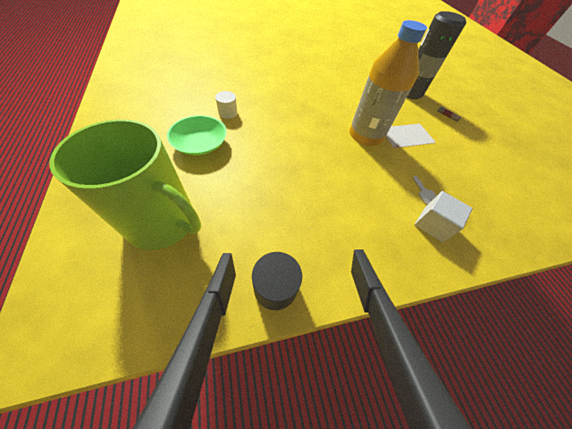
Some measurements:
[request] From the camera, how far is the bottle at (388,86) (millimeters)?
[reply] 317 mm
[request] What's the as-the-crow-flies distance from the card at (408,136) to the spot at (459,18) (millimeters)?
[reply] 202 mm
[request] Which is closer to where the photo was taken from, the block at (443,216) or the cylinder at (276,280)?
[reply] the cylinder
